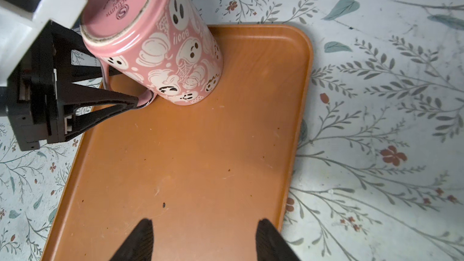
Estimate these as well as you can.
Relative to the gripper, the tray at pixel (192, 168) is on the left.
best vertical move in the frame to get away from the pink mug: down
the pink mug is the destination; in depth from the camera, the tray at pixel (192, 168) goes closer
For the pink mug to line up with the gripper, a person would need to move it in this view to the right.
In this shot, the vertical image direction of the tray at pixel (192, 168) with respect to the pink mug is down.
